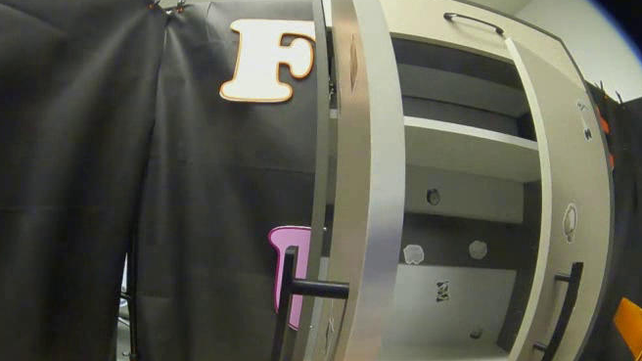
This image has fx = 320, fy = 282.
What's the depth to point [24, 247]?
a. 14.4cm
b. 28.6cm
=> b. 28.6cm
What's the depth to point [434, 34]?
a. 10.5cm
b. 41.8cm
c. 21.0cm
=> b. 41.8cm
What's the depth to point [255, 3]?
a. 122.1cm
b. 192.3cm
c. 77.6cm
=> c. 77.6cm
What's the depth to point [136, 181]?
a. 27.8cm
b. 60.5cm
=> b. 60.5cm
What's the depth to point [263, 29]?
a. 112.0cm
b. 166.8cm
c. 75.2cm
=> c. 75.2cm
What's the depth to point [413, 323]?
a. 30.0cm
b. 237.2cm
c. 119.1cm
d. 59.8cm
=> d. 59.8cm
